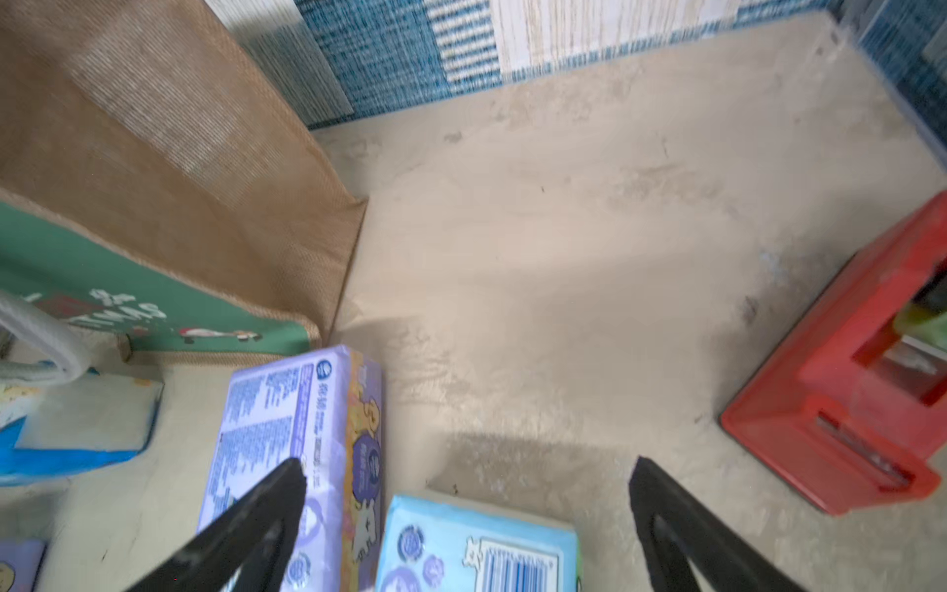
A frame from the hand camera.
Question: Could you tell me the side and height adjustment to line the gripper up with the light blue tissue pack?
Answer: Left 0.3 inches and down 3.5 inches.

Question: How far forward until the jaws are level with the light blue tissue pack?
Answer: 1.3 inches.

